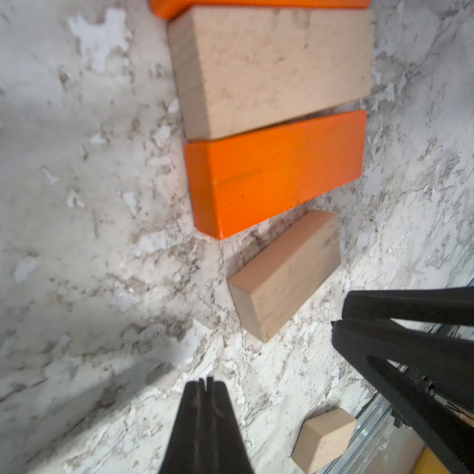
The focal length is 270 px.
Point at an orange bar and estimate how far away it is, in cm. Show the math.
Location: (260, 172)
Opposite edges: (272, 127), (288, 209)
Size in pixels = √((288 − 272)² + (209 − 127)²) = 84 px
Actual size ≈ 2.9 cm
Distance from the camera = focal length × actual size ÷ size in pixels = 270 × 2.9 ÷ 84 = 9.3 cm
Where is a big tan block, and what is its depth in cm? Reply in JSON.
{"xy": [265, 64], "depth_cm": 8.0}
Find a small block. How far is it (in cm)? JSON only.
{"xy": [279, 280], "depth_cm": 10.9}
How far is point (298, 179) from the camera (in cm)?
10.2
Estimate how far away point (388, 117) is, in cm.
15.9
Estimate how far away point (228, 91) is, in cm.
7.5
